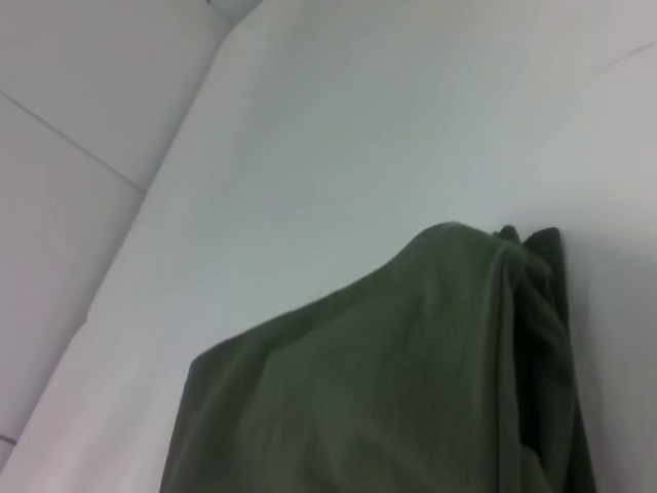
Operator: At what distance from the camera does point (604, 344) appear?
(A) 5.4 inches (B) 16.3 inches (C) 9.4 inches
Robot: C
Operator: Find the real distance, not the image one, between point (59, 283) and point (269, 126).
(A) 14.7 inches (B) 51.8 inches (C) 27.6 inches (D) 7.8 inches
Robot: A
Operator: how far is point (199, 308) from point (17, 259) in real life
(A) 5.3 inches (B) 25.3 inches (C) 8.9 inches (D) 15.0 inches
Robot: D
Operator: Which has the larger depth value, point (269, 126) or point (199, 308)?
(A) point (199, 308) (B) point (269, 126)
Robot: B
